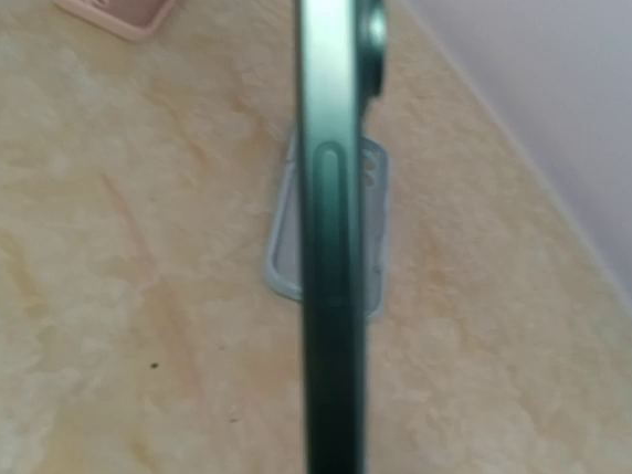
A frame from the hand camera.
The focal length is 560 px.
Distance, pixel <201, 296> to pixel <115, 141> (cm)? 10.3cm.
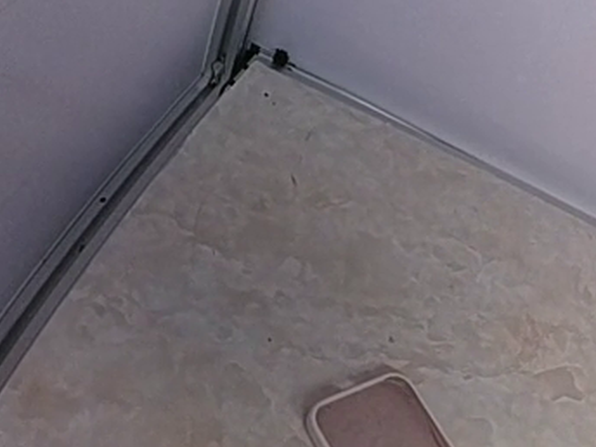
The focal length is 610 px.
Distance, pixel <196, 207> to pixel <323, 212> (cm)? 9.4cm.
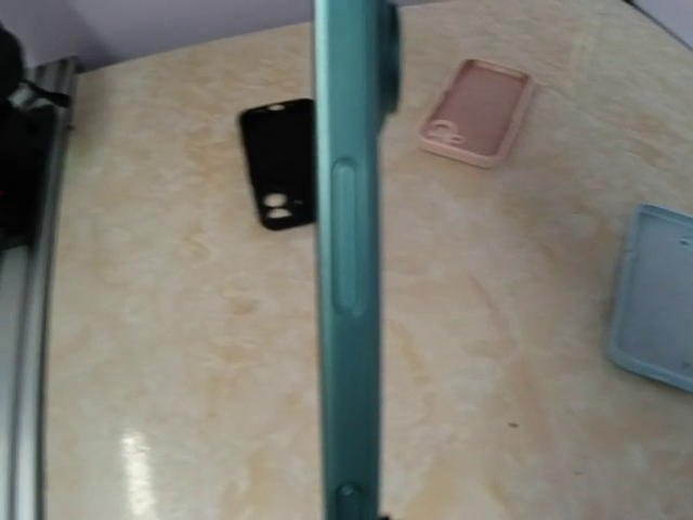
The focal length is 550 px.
Distance, pixel <637, 340> to pixel <161, 243> (cm)? 34.4cm.
